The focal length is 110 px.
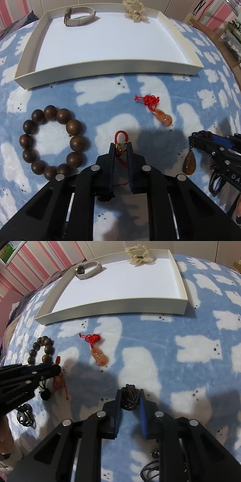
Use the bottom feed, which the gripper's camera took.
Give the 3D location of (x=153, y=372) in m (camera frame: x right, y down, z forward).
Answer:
(0.041, 0.013, 0.140)

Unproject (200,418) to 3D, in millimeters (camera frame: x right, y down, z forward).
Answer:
(98, 72, 104)

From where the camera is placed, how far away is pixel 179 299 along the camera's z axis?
12.1 centimetres

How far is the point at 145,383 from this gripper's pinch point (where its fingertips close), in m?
0.025

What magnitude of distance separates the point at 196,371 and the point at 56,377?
220 millimetres

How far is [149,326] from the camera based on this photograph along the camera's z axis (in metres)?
0.160

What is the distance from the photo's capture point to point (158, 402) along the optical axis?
12.7 cm

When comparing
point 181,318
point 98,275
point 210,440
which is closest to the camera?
point 210,440

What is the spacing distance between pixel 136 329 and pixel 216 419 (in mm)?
175

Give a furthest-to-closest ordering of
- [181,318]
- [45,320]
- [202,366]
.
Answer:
1. [45,320]
2. [181,318]
3. [202,366]

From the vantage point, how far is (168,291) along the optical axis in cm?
17.0

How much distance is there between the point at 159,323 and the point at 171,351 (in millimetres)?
47

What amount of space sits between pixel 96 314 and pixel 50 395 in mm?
169

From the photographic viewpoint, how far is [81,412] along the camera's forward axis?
0.150 metres

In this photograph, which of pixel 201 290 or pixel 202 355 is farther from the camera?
pixel 201 290

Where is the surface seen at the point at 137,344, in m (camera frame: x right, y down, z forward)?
(0.023, -0.024, 0.157)

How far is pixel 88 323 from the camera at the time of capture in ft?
0.643

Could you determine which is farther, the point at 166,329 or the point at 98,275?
the point at 98,275

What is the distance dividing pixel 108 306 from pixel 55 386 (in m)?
0.162

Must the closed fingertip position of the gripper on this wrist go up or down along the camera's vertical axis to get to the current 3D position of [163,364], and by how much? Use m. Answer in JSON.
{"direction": "up", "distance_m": 0.034}

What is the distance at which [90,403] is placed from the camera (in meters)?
0.150

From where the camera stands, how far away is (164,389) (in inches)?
5.08

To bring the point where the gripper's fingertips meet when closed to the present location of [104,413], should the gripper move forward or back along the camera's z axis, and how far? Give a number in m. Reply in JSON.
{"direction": "back", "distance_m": 0.053}

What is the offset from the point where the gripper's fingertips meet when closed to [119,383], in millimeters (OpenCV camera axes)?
(-12, -10, 19)

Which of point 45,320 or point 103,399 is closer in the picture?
point 103,399

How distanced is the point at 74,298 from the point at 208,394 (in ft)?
1.087

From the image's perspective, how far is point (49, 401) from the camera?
174 millimetres
